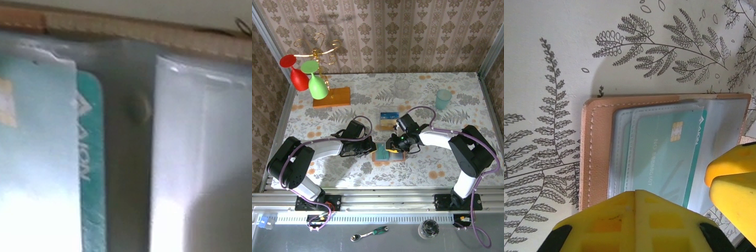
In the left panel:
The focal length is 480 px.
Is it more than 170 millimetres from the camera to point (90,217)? no
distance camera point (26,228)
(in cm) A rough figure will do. approx. 11 centimetres
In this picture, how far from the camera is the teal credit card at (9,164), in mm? approx. 109 millimetres
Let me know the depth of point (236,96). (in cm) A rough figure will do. approx. 8 centimetres
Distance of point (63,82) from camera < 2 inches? no
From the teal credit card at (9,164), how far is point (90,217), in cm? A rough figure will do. approx. 2 centimetres
